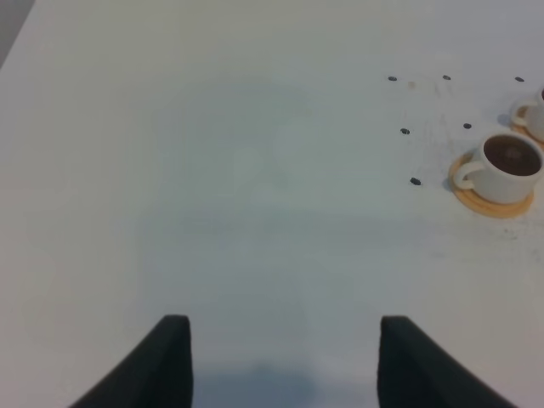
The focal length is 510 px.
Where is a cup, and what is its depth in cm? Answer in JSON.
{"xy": [505, 167], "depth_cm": 39.9}
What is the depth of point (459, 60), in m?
0.53
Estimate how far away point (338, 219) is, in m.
0.40
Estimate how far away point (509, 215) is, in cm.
40.6
